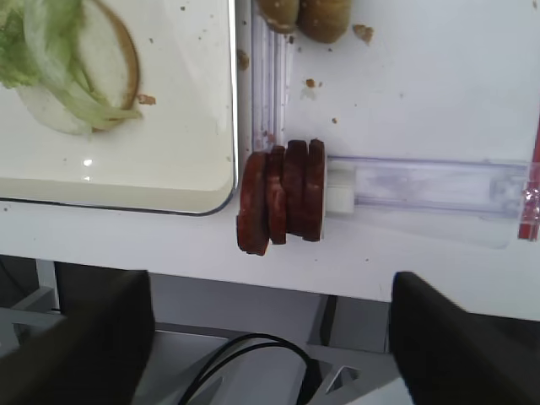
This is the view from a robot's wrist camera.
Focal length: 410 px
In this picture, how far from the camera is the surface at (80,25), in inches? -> approximately 10.4 inches
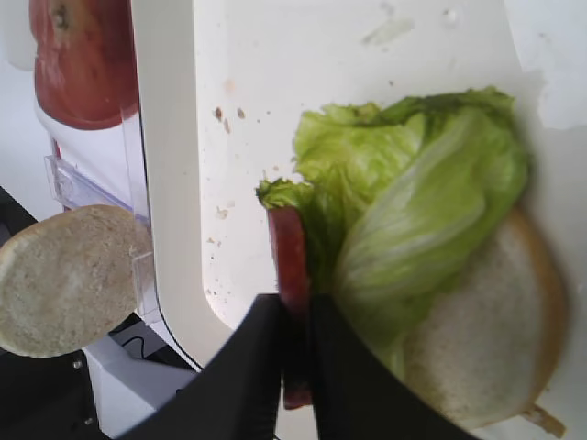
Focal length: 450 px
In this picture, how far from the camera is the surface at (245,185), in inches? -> approximately 8.0 inches
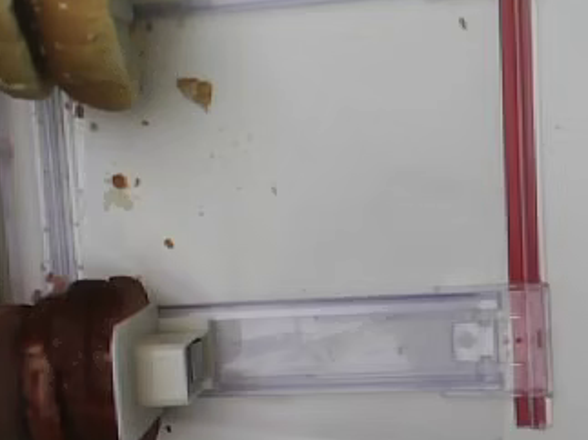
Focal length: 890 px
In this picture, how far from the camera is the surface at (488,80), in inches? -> approximately 11.8 inches
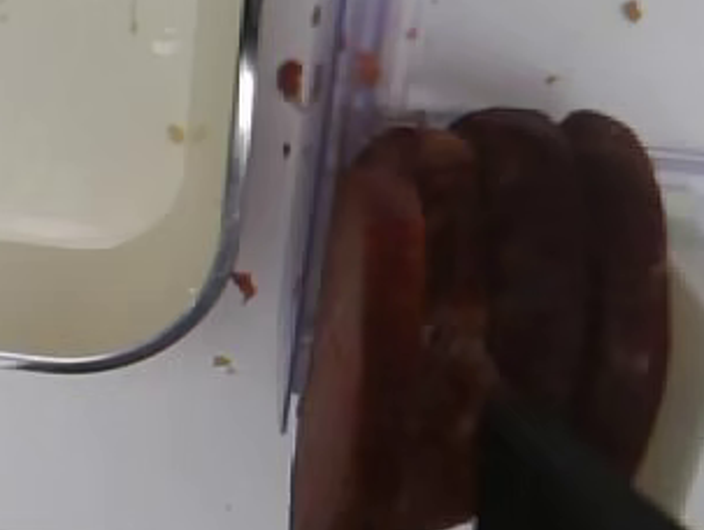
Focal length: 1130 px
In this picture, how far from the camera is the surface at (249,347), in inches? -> approximately 8.5 inches
